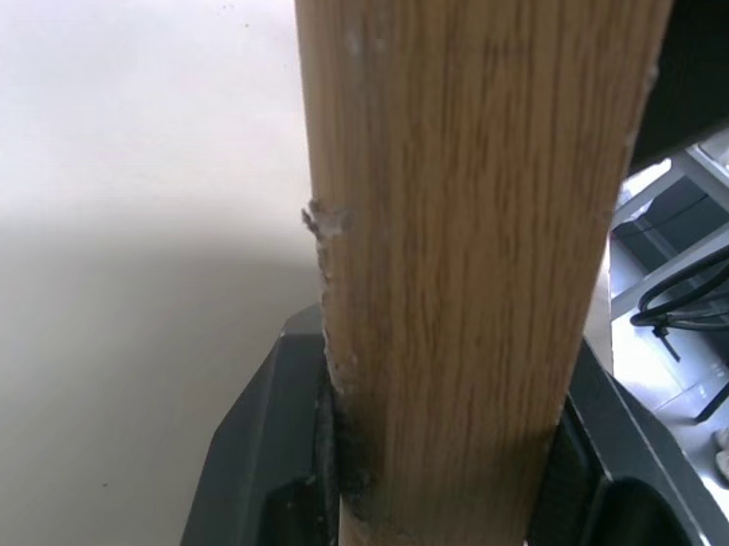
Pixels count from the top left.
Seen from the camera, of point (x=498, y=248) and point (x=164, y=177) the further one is point (x=164, y=177).
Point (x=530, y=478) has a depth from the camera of 6.6 cm.
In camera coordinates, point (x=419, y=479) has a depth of 6.5 cm.
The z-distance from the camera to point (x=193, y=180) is 16.2 cm.
